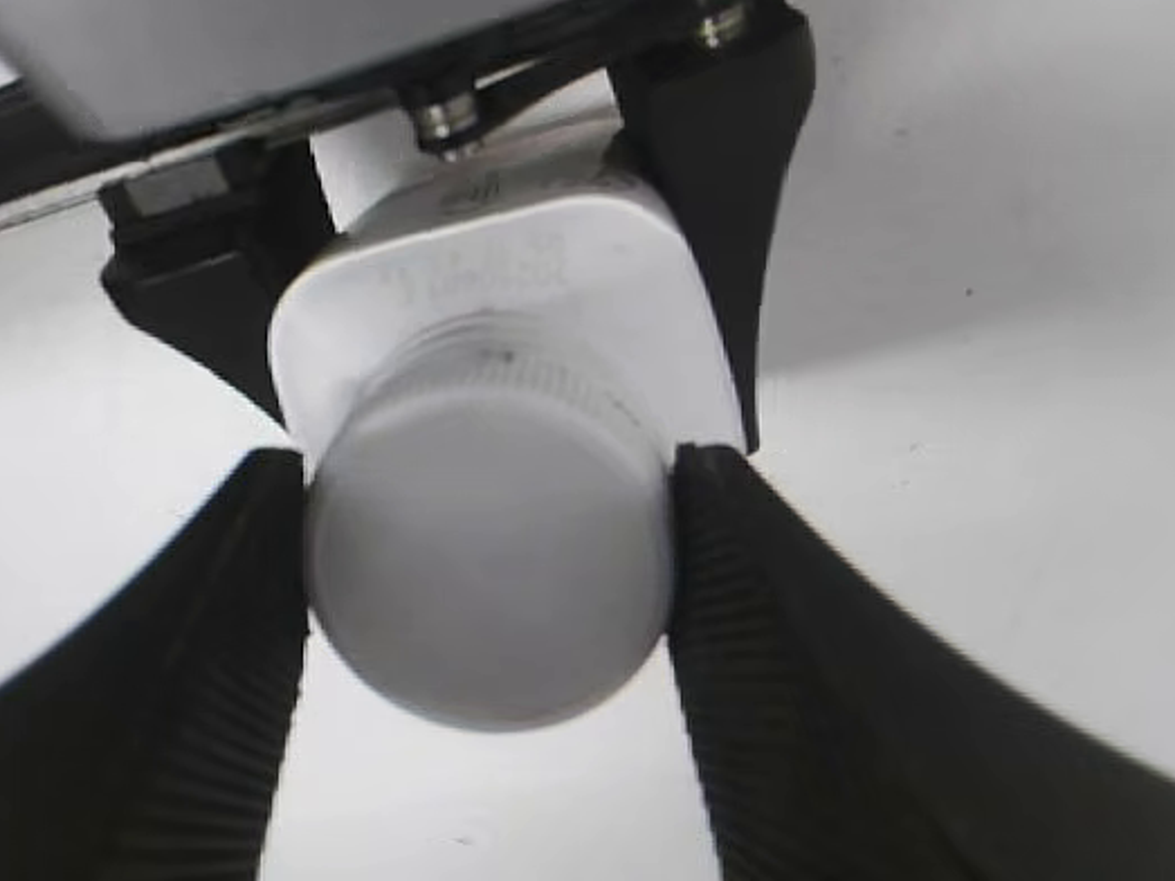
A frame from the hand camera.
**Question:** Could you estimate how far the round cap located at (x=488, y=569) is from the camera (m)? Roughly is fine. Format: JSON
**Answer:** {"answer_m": 0.11}

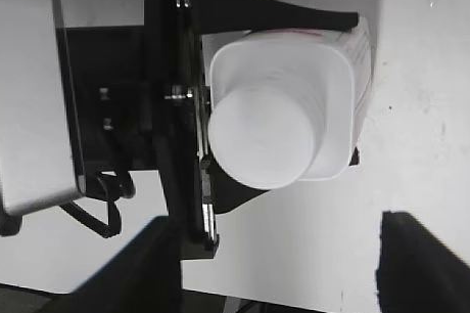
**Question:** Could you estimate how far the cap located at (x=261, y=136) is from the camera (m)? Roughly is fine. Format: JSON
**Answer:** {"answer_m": 0.17}

